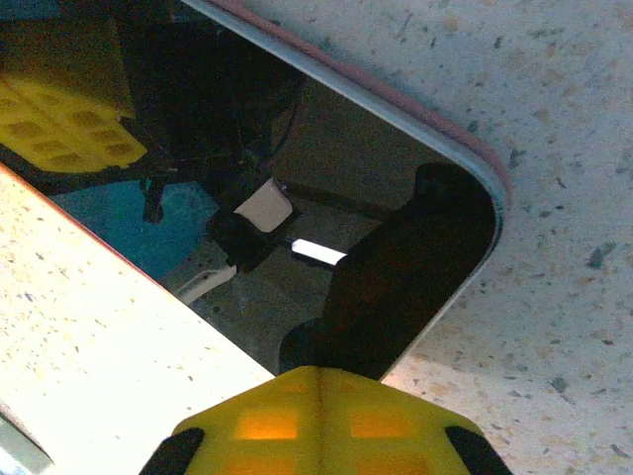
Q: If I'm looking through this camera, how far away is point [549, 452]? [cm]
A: 9.5 cm
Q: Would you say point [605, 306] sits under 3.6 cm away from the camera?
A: No
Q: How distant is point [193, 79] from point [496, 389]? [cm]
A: 10.0 cm
